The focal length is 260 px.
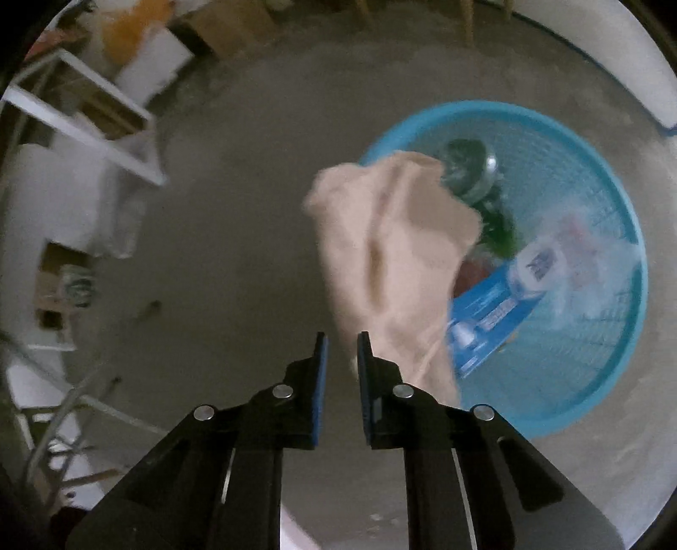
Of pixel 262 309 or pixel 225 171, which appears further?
pixel 225 171

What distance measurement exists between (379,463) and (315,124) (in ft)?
1.75

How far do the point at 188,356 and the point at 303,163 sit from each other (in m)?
0.38

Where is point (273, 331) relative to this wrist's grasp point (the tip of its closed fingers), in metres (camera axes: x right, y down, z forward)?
(-0.097, 0.036, 0.212)

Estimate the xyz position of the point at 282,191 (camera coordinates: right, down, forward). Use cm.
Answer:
(-9.6, -13.5, 38.1)

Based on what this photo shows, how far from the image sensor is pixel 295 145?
0.40 meters

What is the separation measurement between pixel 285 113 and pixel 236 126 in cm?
12.5

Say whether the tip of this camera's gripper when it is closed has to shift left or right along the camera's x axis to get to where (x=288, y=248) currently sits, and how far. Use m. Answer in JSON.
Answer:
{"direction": "left", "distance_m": 0.078}

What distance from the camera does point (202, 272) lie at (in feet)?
1.32

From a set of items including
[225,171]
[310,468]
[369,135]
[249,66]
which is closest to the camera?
[310,468]

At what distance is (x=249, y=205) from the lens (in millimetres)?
394

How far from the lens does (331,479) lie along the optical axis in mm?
283

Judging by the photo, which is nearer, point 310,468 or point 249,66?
point 310,468

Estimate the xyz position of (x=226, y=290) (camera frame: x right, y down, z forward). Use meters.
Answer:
(-0.184, 0.018, 0.377)

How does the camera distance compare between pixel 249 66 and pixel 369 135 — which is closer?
pixel 369 135

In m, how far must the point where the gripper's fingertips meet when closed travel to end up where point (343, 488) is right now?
0.29

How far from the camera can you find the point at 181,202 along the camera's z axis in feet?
1.51

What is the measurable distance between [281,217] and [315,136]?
0.511 ft

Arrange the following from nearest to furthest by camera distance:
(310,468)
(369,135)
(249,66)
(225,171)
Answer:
1. (310,468)
2. (369,135)
3. (225,171)
4. (249,66)

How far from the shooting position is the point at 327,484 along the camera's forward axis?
282 mm

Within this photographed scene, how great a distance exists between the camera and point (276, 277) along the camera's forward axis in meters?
0.35

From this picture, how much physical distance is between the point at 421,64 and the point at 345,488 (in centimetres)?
74.8

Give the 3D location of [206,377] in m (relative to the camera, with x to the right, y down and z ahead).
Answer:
(-0.226, 0.162, 0.364)

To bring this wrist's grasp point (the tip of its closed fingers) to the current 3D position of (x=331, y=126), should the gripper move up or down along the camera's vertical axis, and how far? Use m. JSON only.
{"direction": "up", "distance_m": 0.295}

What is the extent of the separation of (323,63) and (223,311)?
0.56 meters

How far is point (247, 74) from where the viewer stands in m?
0.51

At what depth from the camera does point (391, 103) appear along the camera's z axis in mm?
368
